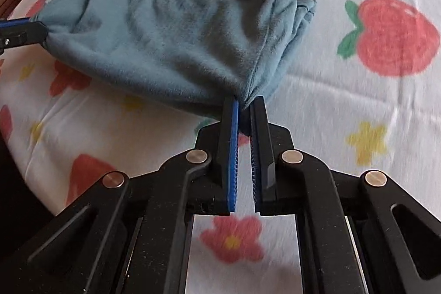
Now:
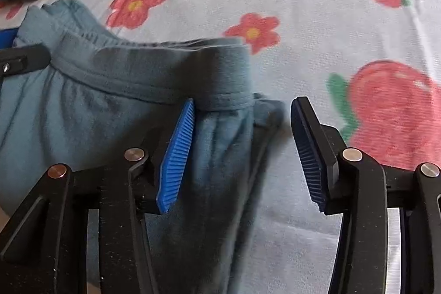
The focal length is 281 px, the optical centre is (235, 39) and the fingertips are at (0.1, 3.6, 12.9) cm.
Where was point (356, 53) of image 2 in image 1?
out of view
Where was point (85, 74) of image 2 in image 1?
out of view
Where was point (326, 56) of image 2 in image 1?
out of view
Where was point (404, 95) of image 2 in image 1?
[397, 16]
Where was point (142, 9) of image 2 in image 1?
out of view
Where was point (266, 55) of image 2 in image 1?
out of view
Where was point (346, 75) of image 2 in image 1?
[357, 1]
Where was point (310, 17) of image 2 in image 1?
out of view
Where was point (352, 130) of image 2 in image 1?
[360, 31]
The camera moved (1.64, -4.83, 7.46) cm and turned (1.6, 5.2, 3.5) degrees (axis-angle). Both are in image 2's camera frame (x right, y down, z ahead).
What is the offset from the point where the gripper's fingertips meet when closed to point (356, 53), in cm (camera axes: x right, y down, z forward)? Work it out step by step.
In image 1: out of view, so can't triangulate
Depth by eye ≈ 14.9 cm
Right of the camera ≈ 6.9 cm
Down from the camera ≈ 0.8 cm
Offset = (right, down, depth) - fingertips = (6.9, 0.8, 14.9) - (0.1, 3.6, 12.9) = (6.8, -2.8, 2.0) cm
Is that point where the fingertips would close? no
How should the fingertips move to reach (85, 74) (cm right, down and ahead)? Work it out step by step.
In image 1: out of view, so can't triangulate
Depth by eye ≈ 15.9 cm
Right of the camera ≈ -9.5 cm
Down from the camera ≈ 2.2 cm
Offset = (right, down, depth) - fingertips = (-9.5, 2.2, 15.9) - (0.1, 3.6, 12.9) = (-9.6, -1.4, 3.0) cm
Is that point where the fingertips would close? no
